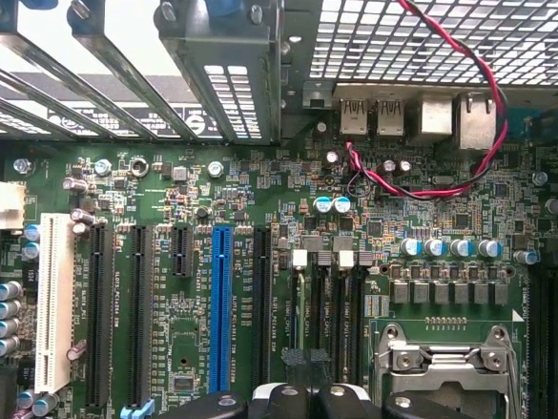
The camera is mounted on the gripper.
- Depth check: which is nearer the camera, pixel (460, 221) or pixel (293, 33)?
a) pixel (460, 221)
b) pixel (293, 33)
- b
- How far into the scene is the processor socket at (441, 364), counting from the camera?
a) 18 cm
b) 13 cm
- a
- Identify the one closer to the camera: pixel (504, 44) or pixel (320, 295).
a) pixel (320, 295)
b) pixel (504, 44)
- b
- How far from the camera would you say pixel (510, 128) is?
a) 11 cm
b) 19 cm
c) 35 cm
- b
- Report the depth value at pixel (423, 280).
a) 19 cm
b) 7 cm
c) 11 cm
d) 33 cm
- a
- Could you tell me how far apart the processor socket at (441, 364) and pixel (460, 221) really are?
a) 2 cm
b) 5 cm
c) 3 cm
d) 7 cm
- d
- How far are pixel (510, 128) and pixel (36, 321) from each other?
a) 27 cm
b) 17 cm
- a
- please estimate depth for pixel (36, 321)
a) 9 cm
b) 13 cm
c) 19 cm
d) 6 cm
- c
